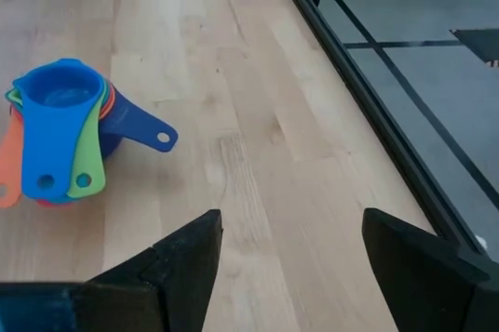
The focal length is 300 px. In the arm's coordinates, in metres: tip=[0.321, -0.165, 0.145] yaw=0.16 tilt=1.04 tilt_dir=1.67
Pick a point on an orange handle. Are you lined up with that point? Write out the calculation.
Orange handle: pixel (3, 175)
Spot straight below the gripper: (252, 319)
Offset right in the picture ≈ -0.187 m
Offset up in the picture ≈ 0.078 m
Picture right, in the arm's axes = (cos(yaw), sin(yaw)) = (cos(0.16), sin(0.16)) = (0.987, 0.159)
Picture up, in the arm's axes = (-sin(yaw), cos(yaw)) = (-0.159, 0.987)
Move = offset right × picture right + offset up × picture up = -0.187 × (0.987, 0.159) + 0.078 × (-0.159, 0.987) = (-0.197, 0.047) m
Target = tip + move = (0.321, -0.165) + (-0.197, 0.047) = (0.124, -0.118) m
Distance to move = √((-0.197)² + 0.047²) = 0.203 m
Lined up (within 0.02 m)? 0.203 ≥ 0.02, so no
